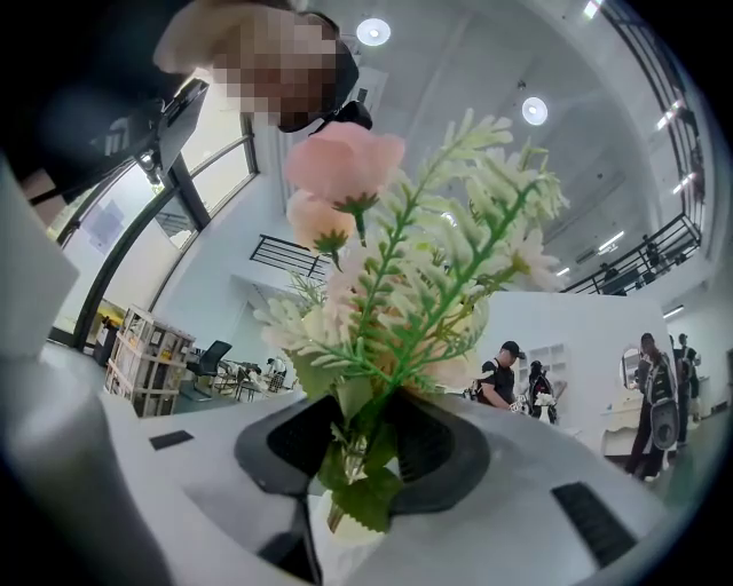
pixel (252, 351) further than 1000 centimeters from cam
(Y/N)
N
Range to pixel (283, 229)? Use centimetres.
Roughly 387 centimeters from the viewpoint.
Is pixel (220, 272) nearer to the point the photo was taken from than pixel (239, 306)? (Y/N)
Y
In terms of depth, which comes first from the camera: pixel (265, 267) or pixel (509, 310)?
That's pixel (509, 310).
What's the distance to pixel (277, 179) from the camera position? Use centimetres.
Close to 324 centimeters.
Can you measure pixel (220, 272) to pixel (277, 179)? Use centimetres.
~241 centimeters
